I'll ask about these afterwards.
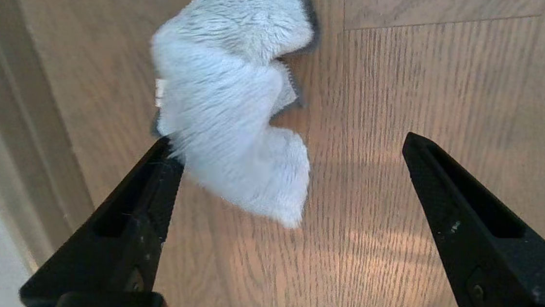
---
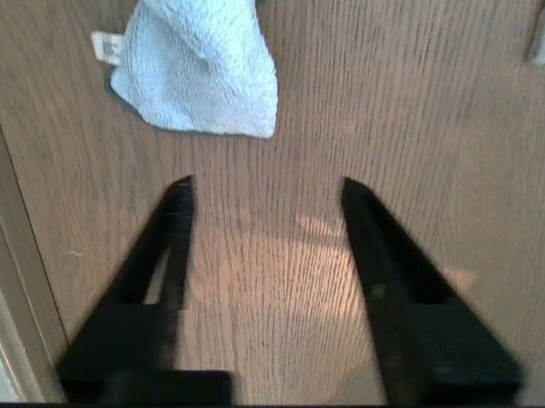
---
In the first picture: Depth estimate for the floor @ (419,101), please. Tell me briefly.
Measured from the camera, the floor @ (419,101) is 24.1cm away.

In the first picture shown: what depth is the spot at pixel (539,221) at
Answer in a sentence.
From the lens, the spot at pixel (539,221) is about 27.5cm away.

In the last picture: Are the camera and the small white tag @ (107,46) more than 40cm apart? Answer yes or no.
No

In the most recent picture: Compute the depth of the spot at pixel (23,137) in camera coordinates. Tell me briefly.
The scene depth at the spot at pixel (23,137) is 30.0cm.

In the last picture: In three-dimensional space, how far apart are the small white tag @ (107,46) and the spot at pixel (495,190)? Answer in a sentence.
From the small white tag @ (107,46) to the spot at pixel (495,190) it is 32.5cm.

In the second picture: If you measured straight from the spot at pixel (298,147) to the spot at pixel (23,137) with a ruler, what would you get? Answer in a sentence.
The real-world distance between the spot at pixel (298,147) and the spot at pixel (23,137) is approximately 22.9cm.

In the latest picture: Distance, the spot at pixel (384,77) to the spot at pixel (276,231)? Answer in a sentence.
Between the spot at pixel (384,77) and the spot at pixel (276,231), the distance is 15.4cm.

